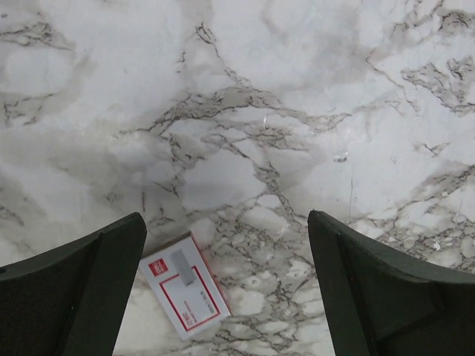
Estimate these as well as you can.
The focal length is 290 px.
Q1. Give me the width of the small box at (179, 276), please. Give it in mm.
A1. 40 millimetres

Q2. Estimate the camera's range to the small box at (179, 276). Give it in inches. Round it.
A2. 8 inches

